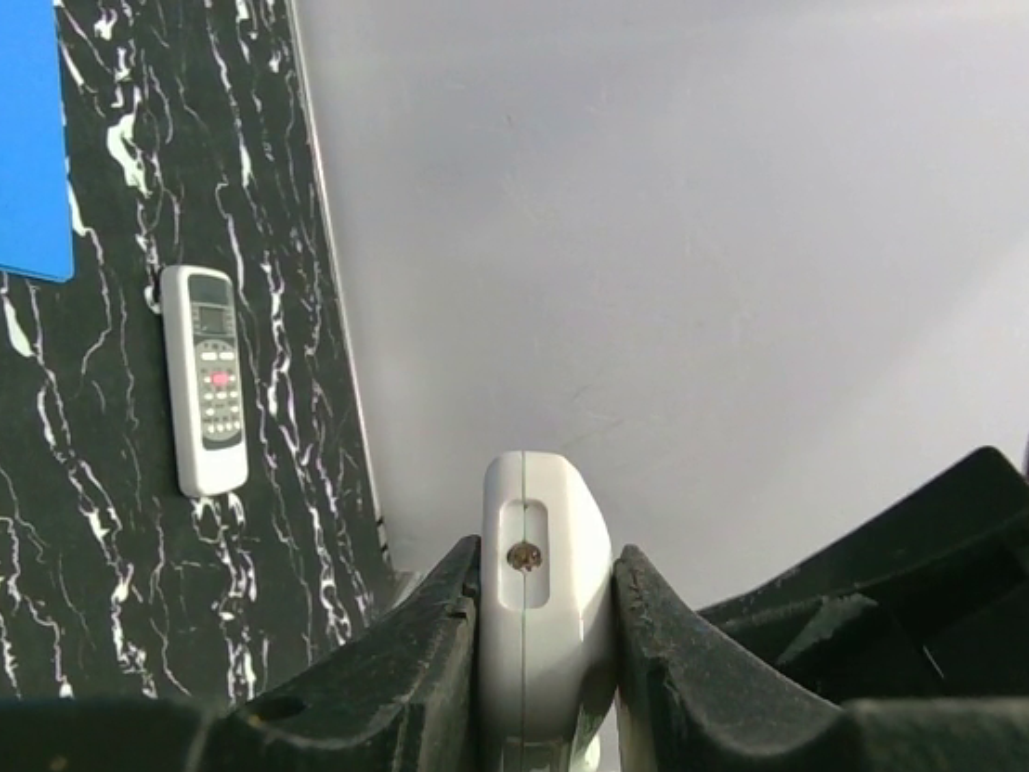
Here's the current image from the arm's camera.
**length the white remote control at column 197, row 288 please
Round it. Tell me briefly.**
13 cm.

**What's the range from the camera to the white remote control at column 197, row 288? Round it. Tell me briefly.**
Its depth is about 46 cm.

